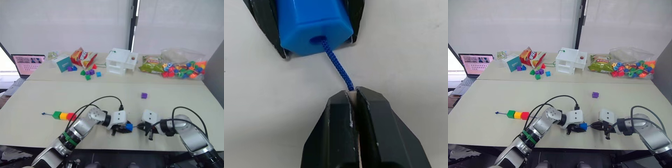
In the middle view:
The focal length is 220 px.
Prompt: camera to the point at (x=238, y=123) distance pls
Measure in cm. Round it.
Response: approximately 10 centimetres

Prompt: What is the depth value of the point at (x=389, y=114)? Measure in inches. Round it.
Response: approximately 3 inches

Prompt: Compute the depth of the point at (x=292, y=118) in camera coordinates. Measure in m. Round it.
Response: approximately 0.10 metres

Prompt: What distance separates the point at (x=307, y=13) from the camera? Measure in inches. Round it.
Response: approximately 3 inches

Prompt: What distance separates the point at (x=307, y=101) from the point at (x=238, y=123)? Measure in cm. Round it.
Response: approximately 3 centimetres

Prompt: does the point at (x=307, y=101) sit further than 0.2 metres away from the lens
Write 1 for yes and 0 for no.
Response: 0

